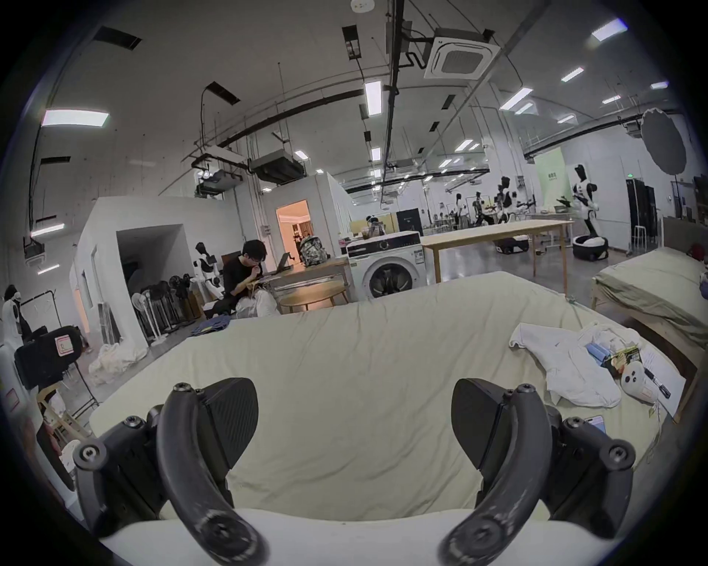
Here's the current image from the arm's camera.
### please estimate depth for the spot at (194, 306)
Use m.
In camera coordinates, the spot at (194, 306) has a depth of 4.08 m.

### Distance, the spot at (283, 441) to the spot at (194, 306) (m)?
Between the spot at (283, 441) and the spot at (194, 306), the distance is 5.23 m.

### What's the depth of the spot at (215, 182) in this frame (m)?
The distance between the camera and the spot at (215, 182) comes out to 4.66 m.

